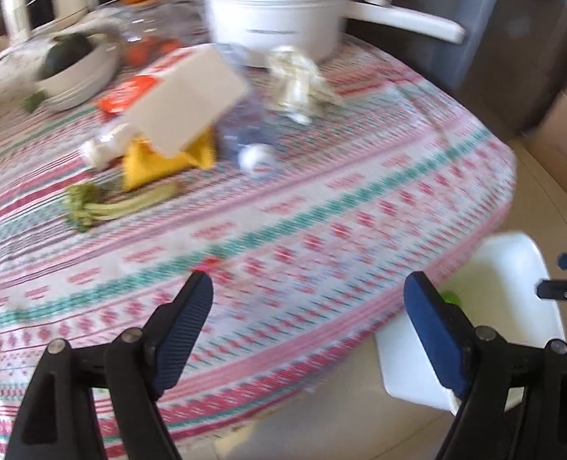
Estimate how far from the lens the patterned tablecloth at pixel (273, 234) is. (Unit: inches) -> 10.2 in.
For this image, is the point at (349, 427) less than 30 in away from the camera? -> Yep.
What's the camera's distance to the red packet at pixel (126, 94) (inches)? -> 8.8 in.
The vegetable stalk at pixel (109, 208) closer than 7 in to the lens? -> Nope.
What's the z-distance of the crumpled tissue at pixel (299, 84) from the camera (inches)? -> 11.6 in.
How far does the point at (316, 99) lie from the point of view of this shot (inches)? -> 12.5 in.
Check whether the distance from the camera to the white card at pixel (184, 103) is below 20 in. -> Yep.
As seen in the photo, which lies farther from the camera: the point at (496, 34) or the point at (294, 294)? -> The point at (496, 34).
